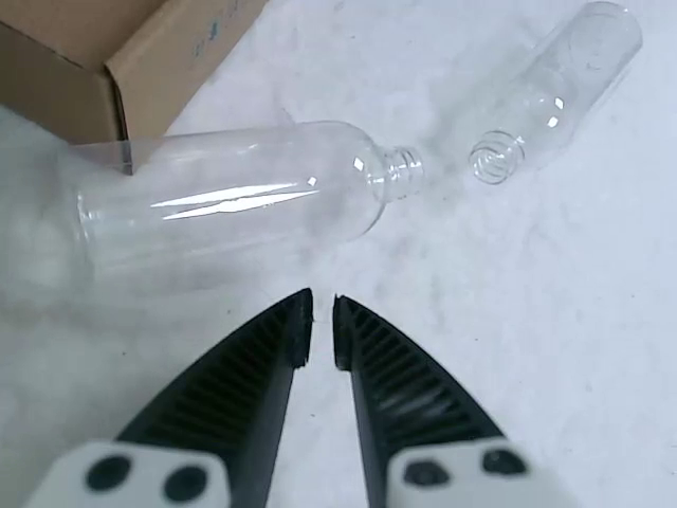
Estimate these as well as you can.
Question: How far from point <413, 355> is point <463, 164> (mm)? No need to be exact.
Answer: 135 mm

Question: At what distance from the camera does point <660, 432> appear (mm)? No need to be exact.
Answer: 211 mm

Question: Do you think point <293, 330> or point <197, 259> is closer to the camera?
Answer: point <293, 330>

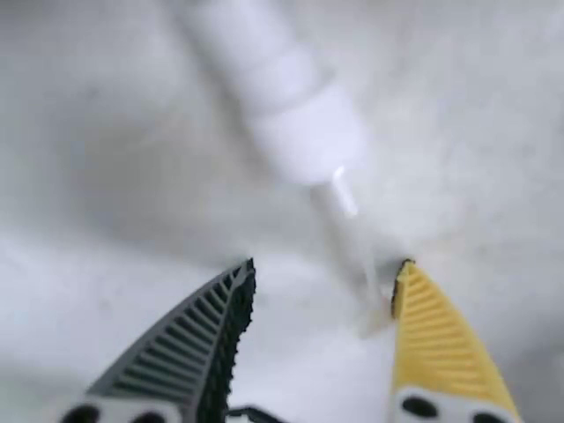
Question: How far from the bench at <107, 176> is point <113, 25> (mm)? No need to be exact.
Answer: 47 mm

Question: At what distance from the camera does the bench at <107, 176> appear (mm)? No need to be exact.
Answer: 129 mm

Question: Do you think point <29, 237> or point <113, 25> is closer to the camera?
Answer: point <113, 25>

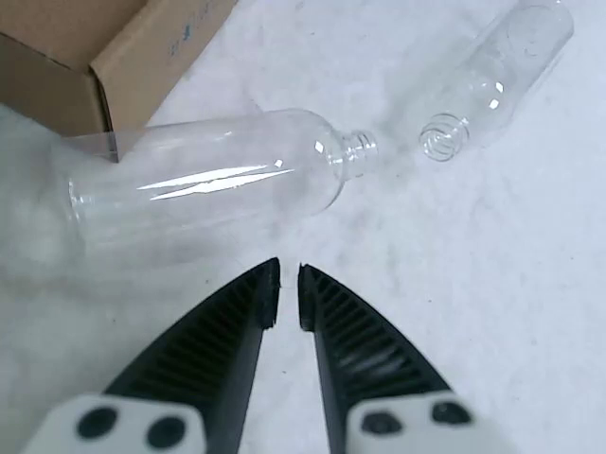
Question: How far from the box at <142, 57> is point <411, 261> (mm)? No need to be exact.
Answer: 137 mm

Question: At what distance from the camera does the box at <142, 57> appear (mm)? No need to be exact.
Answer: 144 mm

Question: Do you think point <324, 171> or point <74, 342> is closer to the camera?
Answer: point <74, 342>

